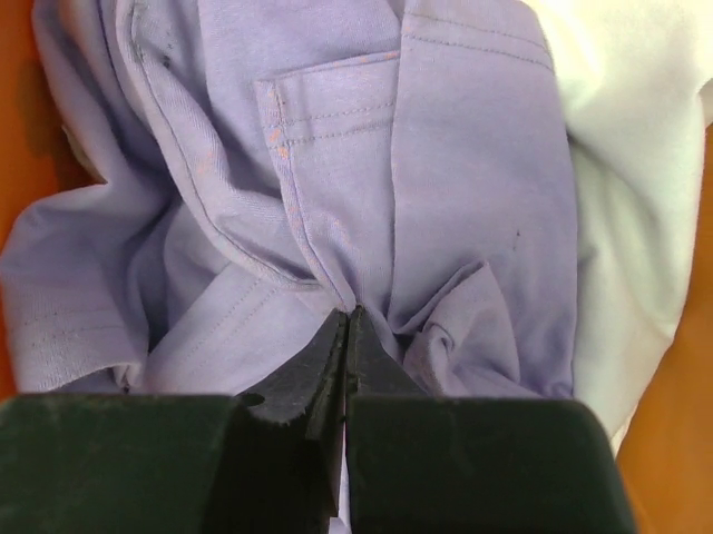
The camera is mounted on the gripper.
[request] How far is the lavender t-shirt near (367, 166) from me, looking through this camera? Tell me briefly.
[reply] About 14.0 cm.
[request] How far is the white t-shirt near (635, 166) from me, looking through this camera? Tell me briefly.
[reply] About 15.8 cm.
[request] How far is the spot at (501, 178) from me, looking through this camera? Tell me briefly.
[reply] About 15.4 cm.
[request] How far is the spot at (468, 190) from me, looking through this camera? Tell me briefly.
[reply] About 14.9 cm.
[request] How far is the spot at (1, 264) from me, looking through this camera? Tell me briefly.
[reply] About 11.9 cm.
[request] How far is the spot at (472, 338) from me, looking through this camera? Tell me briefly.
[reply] About 15.5 cm.
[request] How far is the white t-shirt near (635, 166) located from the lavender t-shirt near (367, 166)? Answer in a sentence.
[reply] That's roughly 10.0 cm.
